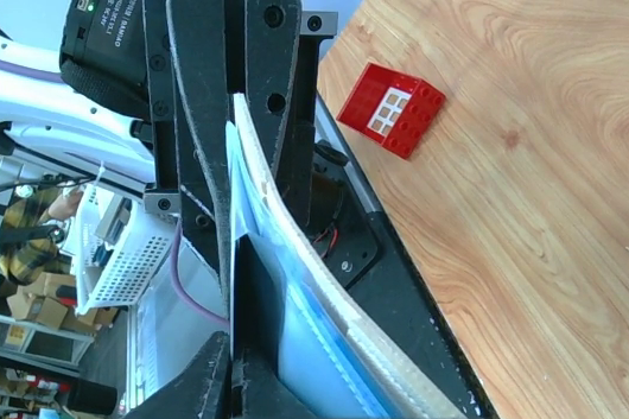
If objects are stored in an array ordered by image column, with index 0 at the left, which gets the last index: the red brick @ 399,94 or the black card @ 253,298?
the red brick
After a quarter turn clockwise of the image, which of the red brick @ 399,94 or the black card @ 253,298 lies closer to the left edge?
the black card
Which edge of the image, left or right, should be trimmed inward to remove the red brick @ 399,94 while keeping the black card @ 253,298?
right
